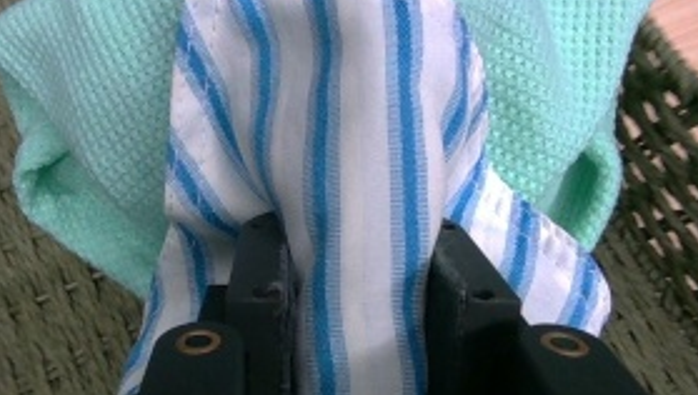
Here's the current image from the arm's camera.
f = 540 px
Q1. Has the striped cloth at pixel (333, 98) got more than 100 millimetres of space between it and the camera? It may not be in the frame, in which case answer can't see it.
A1. no

Q2. Where in the image do you see the mint cloth, and how far from the camera (in mm)? It may not be in the frame, in which case answer can't see it.
A2. (96, 83), 100 millimetres

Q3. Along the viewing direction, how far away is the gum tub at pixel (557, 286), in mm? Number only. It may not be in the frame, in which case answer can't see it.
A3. can't see it

